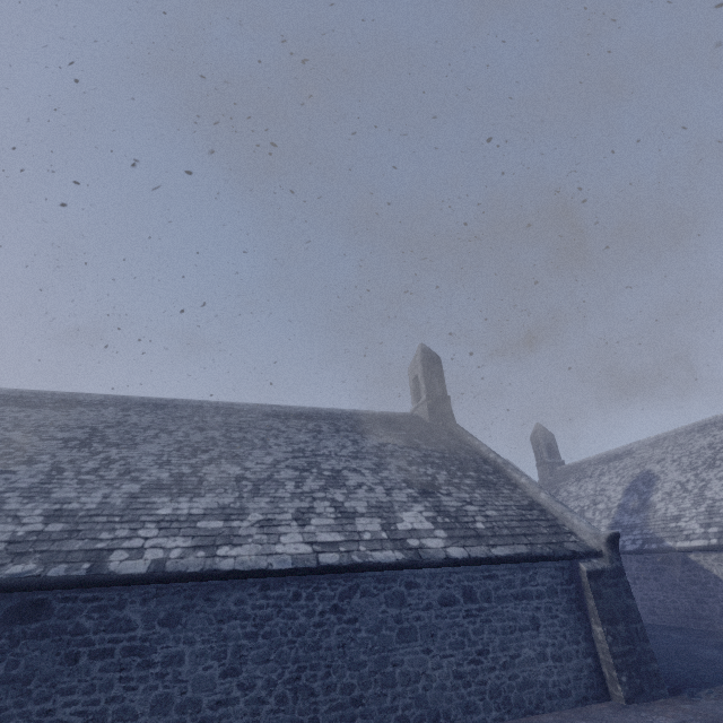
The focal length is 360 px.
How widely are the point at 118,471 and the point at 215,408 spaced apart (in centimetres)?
545

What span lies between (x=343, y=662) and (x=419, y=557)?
96.3 inches

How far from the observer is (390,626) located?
745 centimetres

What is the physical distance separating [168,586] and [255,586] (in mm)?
1585

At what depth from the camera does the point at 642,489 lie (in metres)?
19.8

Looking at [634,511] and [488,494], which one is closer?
[488,494]

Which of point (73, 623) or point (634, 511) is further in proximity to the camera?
point (634, 511)

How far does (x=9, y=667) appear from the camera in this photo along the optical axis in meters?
5.74

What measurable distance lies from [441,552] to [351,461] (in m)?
4.31

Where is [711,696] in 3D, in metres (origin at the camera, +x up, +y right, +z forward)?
(-7.28, 7.60, 7.86)

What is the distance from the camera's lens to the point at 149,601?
21.6 ft

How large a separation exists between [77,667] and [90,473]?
14.6 feet

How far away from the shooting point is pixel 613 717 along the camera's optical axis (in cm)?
709

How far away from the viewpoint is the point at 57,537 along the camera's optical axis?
7.12m

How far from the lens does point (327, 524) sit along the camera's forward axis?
8.73 m

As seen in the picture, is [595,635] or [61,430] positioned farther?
[61,430]

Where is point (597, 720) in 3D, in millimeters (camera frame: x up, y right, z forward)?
(-6972, 4579, 7027)

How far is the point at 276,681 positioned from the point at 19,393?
1363 centimetres

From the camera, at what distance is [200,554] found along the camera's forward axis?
7.27 m

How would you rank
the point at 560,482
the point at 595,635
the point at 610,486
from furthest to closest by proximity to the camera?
the point at 560,482 → the point at 610,486 → the point at 595,635

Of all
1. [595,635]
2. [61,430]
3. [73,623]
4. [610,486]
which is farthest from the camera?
[610,486]

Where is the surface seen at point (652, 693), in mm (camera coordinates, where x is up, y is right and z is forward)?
(-7284, 6390, 7941)

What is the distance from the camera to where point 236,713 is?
20.3ft
